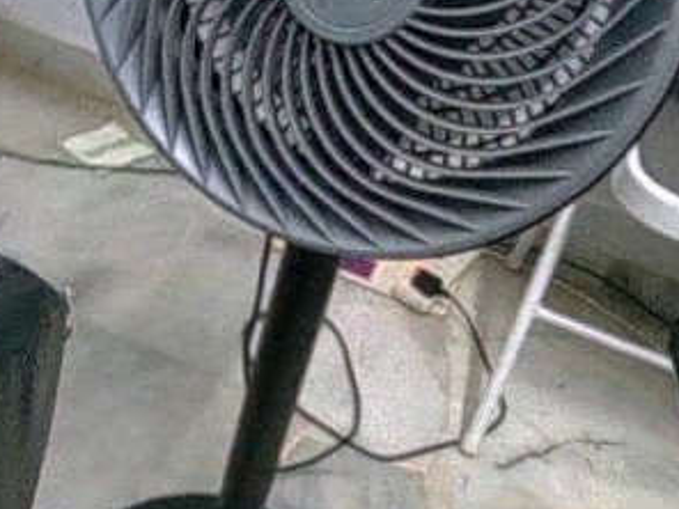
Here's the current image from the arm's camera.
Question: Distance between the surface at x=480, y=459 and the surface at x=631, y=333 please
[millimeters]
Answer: around 344 millimeters

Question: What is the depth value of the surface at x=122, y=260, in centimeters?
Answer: around 114 centimeters

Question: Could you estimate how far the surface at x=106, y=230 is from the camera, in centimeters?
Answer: around 117 centimeters

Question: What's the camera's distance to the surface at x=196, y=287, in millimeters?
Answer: around 1132 millimeters

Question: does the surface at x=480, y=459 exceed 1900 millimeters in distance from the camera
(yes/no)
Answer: no

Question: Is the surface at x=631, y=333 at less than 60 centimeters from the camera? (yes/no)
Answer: no

